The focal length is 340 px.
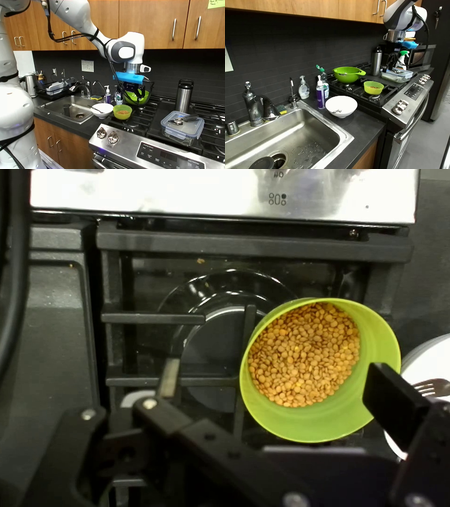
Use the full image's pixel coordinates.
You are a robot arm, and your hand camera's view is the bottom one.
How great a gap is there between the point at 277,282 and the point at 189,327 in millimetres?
100

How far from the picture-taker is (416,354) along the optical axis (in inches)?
14.39

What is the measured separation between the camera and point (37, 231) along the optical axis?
242 mm

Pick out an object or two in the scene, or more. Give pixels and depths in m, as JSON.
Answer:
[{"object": "stove grate", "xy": [250, 246], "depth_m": 0.266}]

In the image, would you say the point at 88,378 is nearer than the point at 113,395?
Yes

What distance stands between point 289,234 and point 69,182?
0.18 metres

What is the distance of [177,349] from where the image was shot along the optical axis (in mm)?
345

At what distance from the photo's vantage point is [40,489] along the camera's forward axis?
0.250 ft

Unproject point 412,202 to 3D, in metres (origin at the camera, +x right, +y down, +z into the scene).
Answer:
(0.155, -0.112, 0.290)

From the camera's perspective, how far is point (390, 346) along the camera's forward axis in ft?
0.84

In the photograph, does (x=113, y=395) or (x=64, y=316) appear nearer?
(x=64, y=316)

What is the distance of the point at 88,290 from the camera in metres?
0.27

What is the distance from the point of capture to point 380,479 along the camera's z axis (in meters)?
0.09

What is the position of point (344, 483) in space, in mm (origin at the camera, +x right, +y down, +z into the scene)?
(29, 36, 86)

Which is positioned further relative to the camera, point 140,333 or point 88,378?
point 140,333

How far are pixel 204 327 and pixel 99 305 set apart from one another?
0.308 feet

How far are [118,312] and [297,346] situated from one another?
150 millimetres

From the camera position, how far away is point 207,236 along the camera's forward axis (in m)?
0.26
